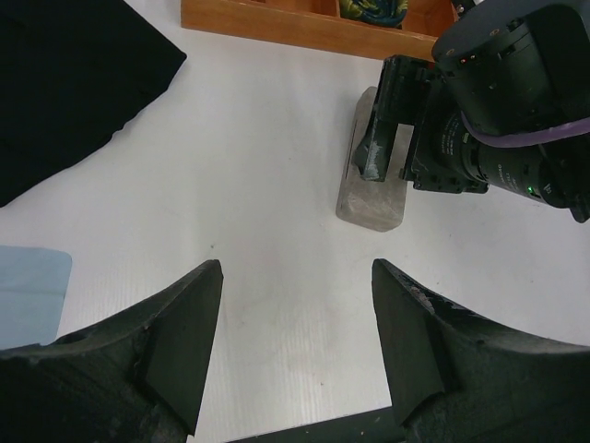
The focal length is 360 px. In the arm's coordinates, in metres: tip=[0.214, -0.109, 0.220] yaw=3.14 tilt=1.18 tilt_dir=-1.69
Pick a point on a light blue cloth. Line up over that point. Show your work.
Light blue cloth: pixel (33, 272)
Going straight down, the gripper lands at: (236, 301)
Error right in the image: about -0.171 m
Error up in the image: about 0.021 m
Image right, in the arm's axes = (cos(yaw), sin(yaw)) = (cos(3.14), sin(3.14)) = (-1.000, 0.002)
Image up, in the arm's axes = (-sin(yaw), cos(yaw)) = (-0.002, -1.000)
Move = error right * image right + error up * image up = -0.171 * (-1.000, 0.002) + 0.021 * (-0.002, -1.000) = (0.171, -0.021) m
Target = tip + move = (0.214, -0.109) + (0.171, -0.021) = (0.385, -0.130) m
Length of the move = sqrt(0.171^2 + (-0.021)^2) = 0.172 m
Lined up before the move (within 0.02 m)? 0.172 >= 0.02, so no
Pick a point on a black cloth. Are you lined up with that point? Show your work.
Black cloth: pixel (85, 64)
Going straight down, the gripper lands at: (236, 301)
Error right in the image: about -0.149 m
Error up in the image: about 0.207 m
Image right, in the arm's axes = (cos(yaw), sin(yaw)) = (cos(3.14), sin(3.14)) = (-1.000, 0.002)
Image up, in the arm's axes = (-sin(yaw), cos(yaw)) = (-0.002, -1.000)
Move = error right * image right + error up * image up = -0.149 * (-1.000, 0.002) + 0.207 * (-0.002, -1.000) = (0.149, -0.207) m
Target = tip + move = (0.214, -0.109) + (0.149, -0.207) = (0.363, -0.316) m
Length of the move = sqrt(0.149^2 + (-0.207)^2) = 0.255 m
Lined up (within 0.02 m)? 0.255 >= 0.02, so no
